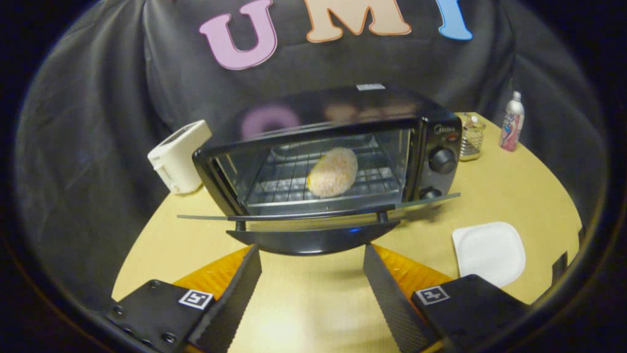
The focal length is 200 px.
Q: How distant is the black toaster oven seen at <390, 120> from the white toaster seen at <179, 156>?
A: 50.2 centimetres.
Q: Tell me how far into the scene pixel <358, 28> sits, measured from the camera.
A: 44.2 centimetres.
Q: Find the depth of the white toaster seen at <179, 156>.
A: 44.6 centimetres.
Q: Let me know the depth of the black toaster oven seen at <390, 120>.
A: 19.2 centimetres.
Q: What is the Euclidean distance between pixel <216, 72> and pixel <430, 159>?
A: 75.5 centimetres.
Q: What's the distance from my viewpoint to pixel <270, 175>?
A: 37.5 centimetres.
